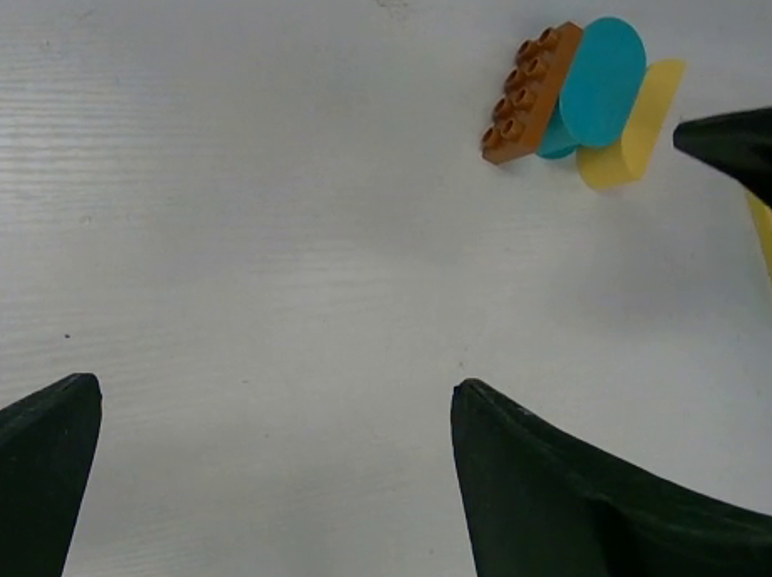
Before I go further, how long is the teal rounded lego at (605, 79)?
around 6.3 cm
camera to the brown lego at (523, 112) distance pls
It's 29.4 cm away.
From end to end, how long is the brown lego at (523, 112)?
Maybe 6.4 cm.
